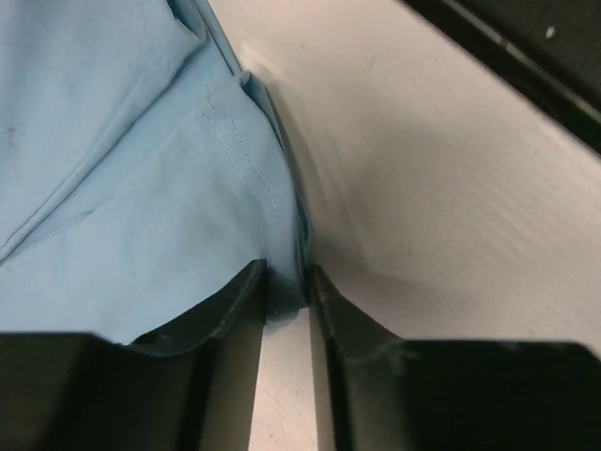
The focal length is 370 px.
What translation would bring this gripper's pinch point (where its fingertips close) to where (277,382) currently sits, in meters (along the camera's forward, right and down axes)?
(0.026, -0.005, 0.056)

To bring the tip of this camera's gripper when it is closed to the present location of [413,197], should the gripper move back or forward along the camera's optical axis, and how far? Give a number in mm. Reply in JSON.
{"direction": "back", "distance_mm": 22}

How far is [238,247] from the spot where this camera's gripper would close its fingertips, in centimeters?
2.5

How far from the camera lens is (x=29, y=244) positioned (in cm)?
22.9

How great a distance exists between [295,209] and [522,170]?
3.01 inches

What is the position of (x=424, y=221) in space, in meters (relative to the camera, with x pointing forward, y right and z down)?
(0.128, 0.044, -0.003)

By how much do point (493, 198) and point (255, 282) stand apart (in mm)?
83

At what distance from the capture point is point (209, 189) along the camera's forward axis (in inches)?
6.22

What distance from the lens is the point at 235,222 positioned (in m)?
0.156

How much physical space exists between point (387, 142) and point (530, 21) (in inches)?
1.98

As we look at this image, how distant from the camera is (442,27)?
110 millimetres

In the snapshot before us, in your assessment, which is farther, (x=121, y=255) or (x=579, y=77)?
(x=121, y=255)

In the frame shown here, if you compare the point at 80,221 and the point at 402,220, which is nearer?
the point at 402,220

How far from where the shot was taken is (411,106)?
0.120 m

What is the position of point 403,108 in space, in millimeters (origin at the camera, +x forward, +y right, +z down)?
(121, 34, -40)

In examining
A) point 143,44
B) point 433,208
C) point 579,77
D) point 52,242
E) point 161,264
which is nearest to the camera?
point 579,77

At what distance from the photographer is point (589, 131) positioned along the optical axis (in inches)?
4.04

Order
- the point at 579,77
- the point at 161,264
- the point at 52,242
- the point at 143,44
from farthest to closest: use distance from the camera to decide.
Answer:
1. the point at 52,242
2. the point at 161,264
3. the point at 143,44
4. the point at 579,77

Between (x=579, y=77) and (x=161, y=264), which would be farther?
(x=161, y=264)

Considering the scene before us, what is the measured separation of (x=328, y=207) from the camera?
0.462 feet

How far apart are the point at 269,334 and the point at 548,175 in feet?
0.410

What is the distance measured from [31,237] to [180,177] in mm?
133

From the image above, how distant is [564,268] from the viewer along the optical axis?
0.114 metres

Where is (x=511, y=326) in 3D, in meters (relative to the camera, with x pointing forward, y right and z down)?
(0.125, 0.073, 0.033)

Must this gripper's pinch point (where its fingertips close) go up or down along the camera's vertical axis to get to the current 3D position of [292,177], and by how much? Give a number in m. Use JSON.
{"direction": "up", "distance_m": 0.037}

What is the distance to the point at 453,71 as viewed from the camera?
112 millimetres

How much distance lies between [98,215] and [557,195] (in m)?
0.202
